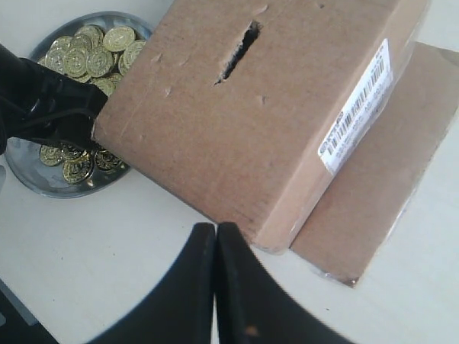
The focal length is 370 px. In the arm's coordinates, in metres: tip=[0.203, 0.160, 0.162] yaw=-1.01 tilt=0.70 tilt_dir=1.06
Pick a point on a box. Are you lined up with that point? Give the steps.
Box: at (276, 130)
Spot straight below the gripper: (272, 245)
Gap right in the picture ≈ 0.006 m
Gap up in the picture ≈ 0.060 m
Picture right, in the arm's axes = (cos(yaw), sin(yaw)) = (cos(-1.01), sin(-1.01)) = (0.532, -0.847)
Picture up, in the arm's axes = (-sin(yaw), cos(yaw)) = (0.847, 0.532)
Move = gap right × picture right + gap up × picture up = 0.006 × (0.532, -0.847) + 0.060 × (0.847, 0.532) = (0.054, 0.027) m
Target = tip + move = (0.203, 0.160) + (0.054, 0.027) = (0.257, 0.187) m
Length of the move = √(0.054² + 0.027²) = 0.060 m
Lined up (within 0.02 m)? 0.060 ≥ 0.02, so no
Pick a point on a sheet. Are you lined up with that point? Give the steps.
Sheet: at (383, 169)
Spot straight below the gripper: (272, 245)
Gap right in the picture ≈ 0.064 m
Gap up in the picture ≈ 0.055 m
Picture right, in the arm's axes = (cos(yaw), sin(yaw)) = (cos(-1.01), sin(-1.01)) = (0.532, -0.847)
Picture up, in the arm's axes = (-sin(yaw), cos(yaw)) = (0.847, 0.532)
Move = gap right × picture right + gap up × picture up = 0.064 × (0.532, -0.847) + 0.055 × (0.847, 0.532) = (0.081, -0.025) m
Target = tip + move = (0.203, 0.160) + (0.081, -0.025) = (0.284, 0.135) m
Length of the move = √(0.081² + (-0.025)²) = 0.085 m
Lined up (within 0.02 m)? 0.085 ≥ 0.02, so no
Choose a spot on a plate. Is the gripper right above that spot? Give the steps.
Plate: at (24, 169)
Spot straight below the gripper: (272, 245)
Gap right in the picture ≈ -0.267 m
Gap up in the picture ≈ 0.067 m
Picture right, in the arm's axes = (cos(yaw), sin(yaw)) = (cos(-1.01), sin(-1.01)) = (0.532, -0.847)
Picture up, in the arm's axes = (-sin(yaw), cos(yaw)) = (0.847, 0.532)
Move = gap right × picture right + gap up × picture up = -0.267 × (0.532, -0.847) + 0.067 × (0.847, 0.532) = (-0.085, 0.262) m
Target = tip + move = (0.203, 0.160) + (-0.085, 0.262) = (0.118, 0.422) m
Length of the move = √((-0.085)² + 0.262²) = 0.275 m
Lined up (within 0.02 m)? 0.275 ≥ 0.02, so no
